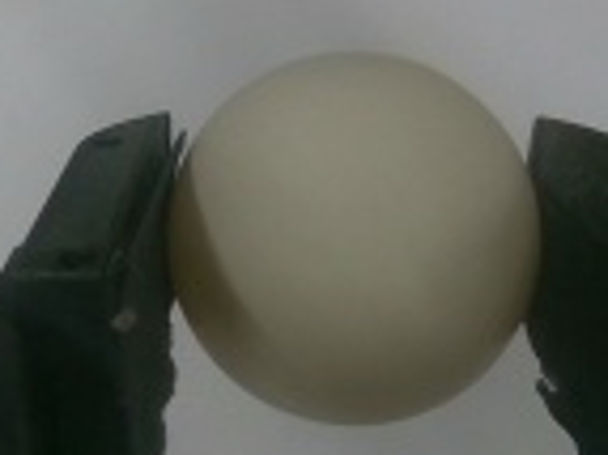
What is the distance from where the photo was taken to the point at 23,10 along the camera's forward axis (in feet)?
0.923

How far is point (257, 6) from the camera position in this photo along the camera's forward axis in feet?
0.974

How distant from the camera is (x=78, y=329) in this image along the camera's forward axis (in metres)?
0.074

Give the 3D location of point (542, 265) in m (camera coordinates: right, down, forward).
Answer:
(0.024, 0.004, 0.096)

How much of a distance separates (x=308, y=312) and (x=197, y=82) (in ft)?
0.688

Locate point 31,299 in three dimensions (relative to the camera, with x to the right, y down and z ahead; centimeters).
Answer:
(-2.2, 0.6, 7.3)

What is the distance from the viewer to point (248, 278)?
90 mm

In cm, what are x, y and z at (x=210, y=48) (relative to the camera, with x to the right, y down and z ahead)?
(-3.0, -5.7, 29.1)

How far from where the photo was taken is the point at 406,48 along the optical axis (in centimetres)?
30.4

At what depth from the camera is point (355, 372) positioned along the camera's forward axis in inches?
3.49

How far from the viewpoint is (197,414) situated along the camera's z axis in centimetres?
26.7

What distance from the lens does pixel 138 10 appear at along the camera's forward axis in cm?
28.9

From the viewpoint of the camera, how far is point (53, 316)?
74 millimetres
